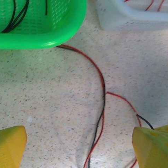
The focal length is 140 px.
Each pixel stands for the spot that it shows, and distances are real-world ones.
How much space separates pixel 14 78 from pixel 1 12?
0.114 meters

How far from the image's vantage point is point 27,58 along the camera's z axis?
0.228 meters

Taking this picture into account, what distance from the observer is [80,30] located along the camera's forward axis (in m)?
0.270

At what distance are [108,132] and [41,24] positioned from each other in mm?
232

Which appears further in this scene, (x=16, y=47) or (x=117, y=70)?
(x=117, y=70)

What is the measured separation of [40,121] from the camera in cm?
21.9

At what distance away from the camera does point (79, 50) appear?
0.263m

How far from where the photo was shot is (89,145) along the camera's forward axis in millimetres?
239

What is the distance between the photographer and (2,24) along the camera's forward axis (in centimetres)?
21.5

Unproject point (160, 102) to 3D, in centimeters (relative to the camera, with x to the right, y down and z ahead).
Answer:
(16.8, 4.1, 30.7)

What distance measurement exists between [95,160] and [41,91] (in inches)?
6.02

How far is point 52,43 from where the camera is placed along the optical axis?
0.486ft

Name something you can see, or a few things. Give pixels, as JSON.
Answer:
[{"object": "black cable", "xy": [104, 103]}]

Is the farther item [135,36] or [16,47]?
[135,36]

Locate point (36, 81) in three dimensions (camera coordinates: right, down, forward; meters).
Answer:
(-0.081, -0.003, 0.226)

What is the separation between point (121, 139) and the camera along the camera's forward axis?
262 mm

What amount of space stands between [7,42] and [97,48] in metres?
0.181

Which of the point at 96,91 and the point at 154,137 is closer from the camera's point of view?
the point at 154,137
